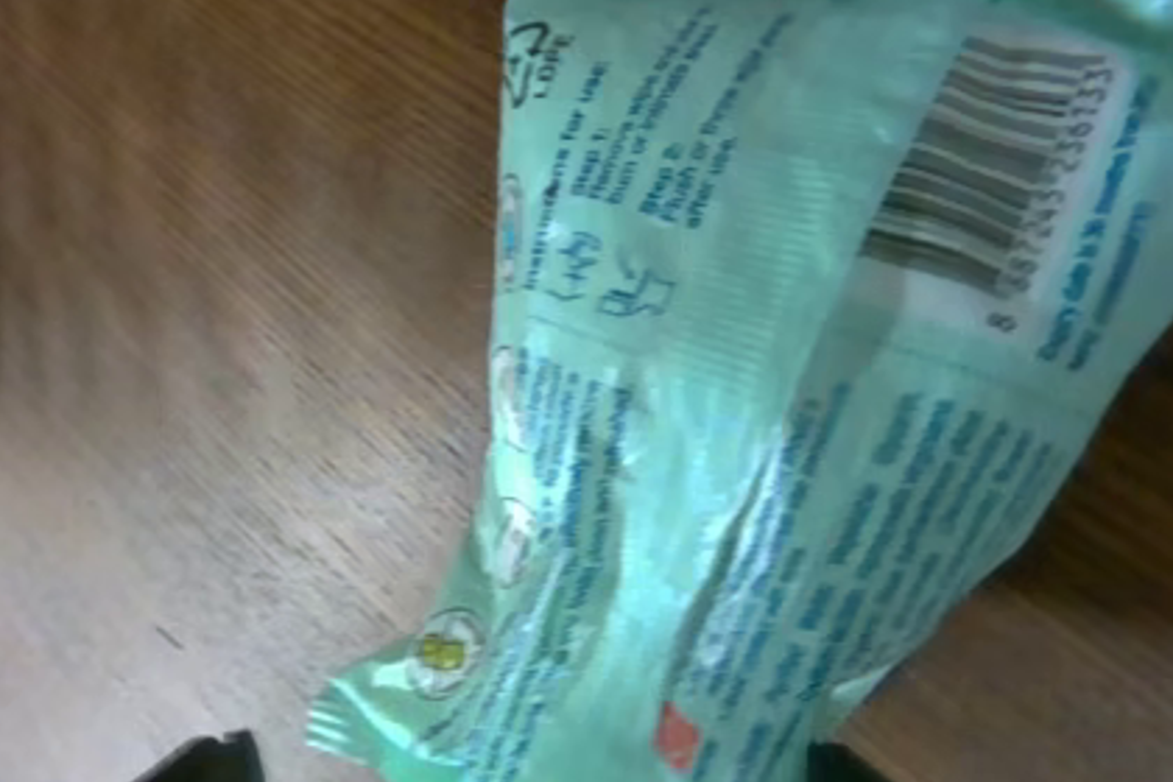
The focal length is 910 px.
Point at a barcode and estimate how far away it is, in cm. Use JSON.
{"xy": [976, 196], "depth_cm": 7.3}
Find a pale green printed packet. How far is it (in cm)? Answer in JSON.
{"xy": [889, 177], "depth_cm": 7.5}
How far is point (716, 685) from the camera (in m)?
0.083
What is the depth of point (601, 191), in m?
0.086
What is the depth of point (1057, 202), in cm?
7.2
